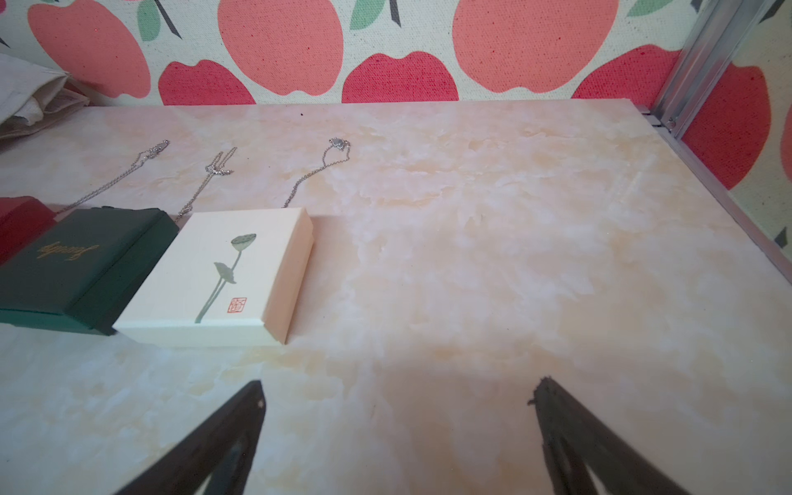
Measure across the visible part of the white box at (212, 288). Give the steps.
True span ≈ 9.2 cm
Opposite edges: (212, 212), (213, 346)
Apparent span = √((213 − 212)² + (346 − 212)²) = 134 px
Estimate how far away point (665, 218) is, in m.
0.22
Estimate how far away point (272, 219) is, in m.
0.20
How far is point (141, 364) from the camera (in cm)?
17.4
